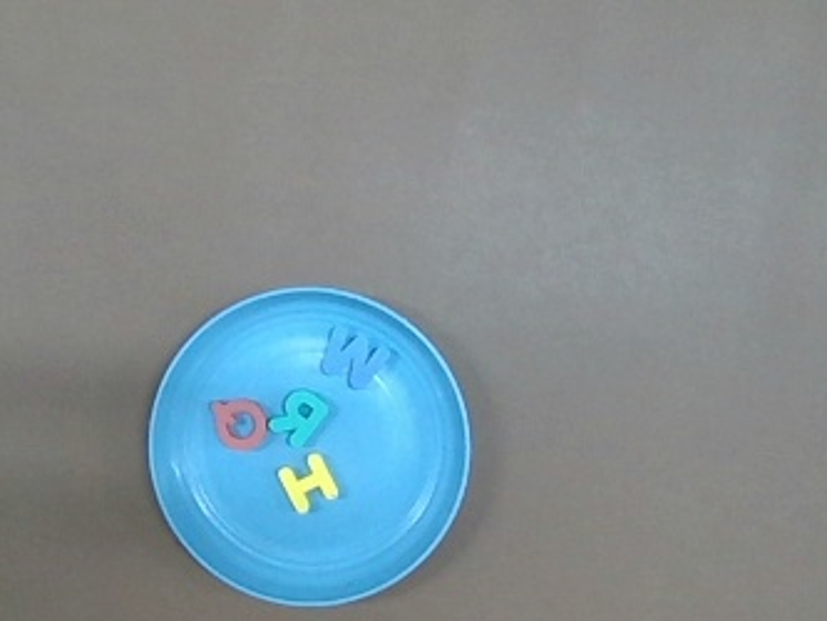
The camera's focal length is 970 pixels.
Is the round blue plastic plate near (309,418)'s width under 400mm?

Yes

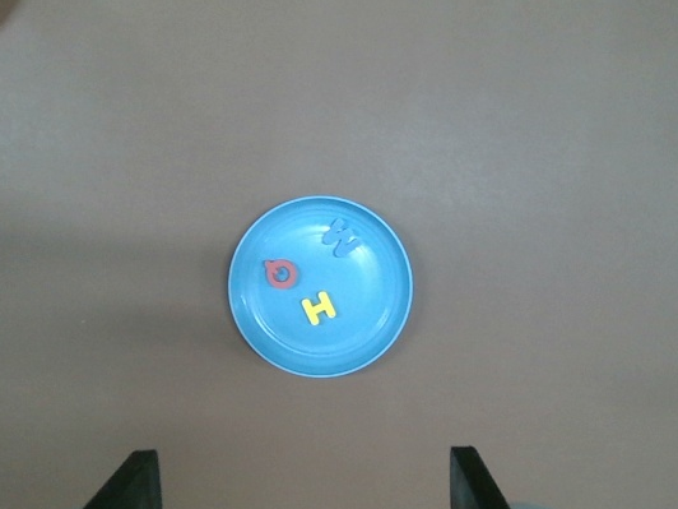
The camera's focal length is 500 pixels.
Is the blue plate near (320,276)'s width under 150mm?

No

